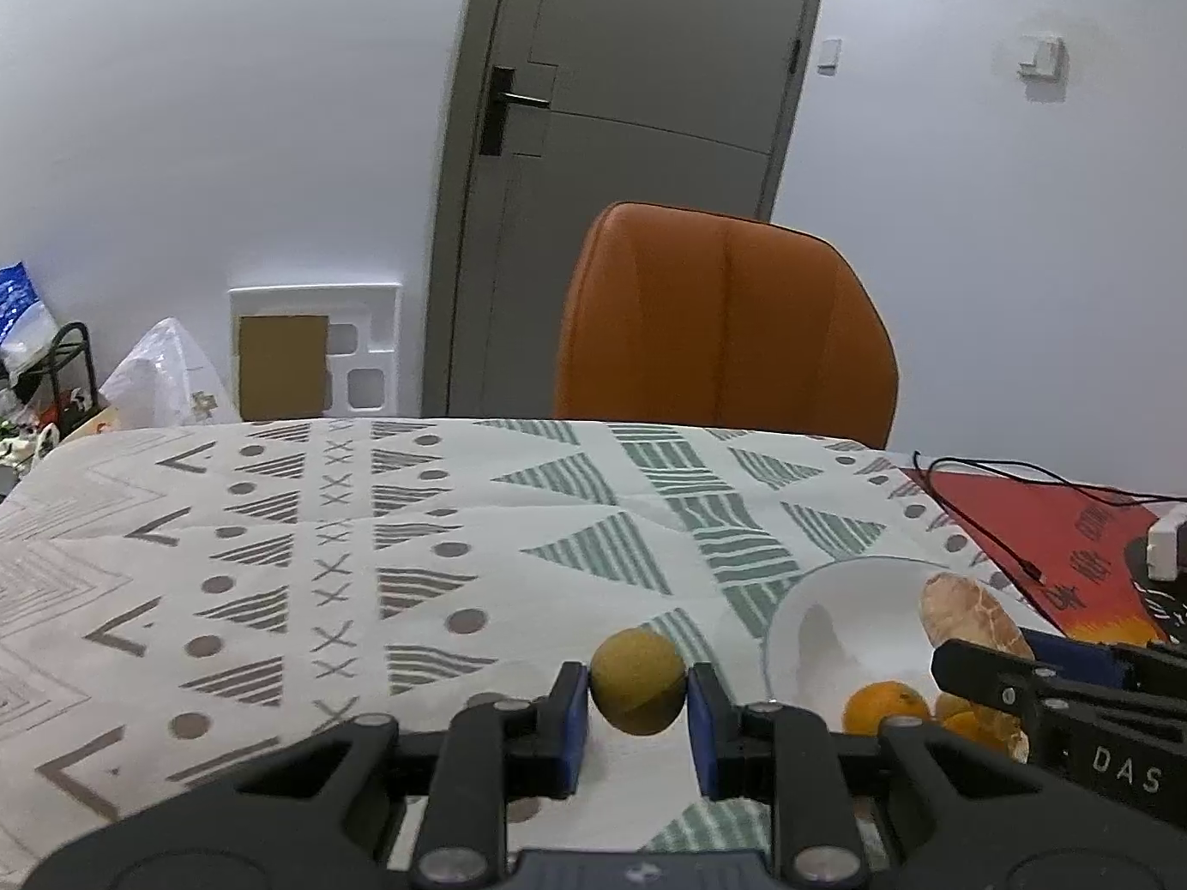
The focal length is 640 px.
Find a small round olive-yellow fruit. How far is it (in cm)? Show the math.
Pixel: (635, 668)
Endpoints: (638, 628), (638, 735)
Size in the image = 735 - 628 = 107 px
Actual size ≈ 2.5 cm
Depth = focal length * actual size / size in the image = 640 * 2.5 / 107 = 15.0 cm
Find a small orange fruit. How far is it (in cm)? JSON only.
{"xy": [873, 699], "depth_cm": 24.9}
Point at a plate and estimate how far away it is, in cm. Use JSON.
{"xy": [845, 629], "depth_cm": 30.4}
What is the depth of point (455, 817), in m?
0.07
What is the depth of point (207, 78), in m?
0.97
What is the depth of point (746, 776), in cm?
9.8
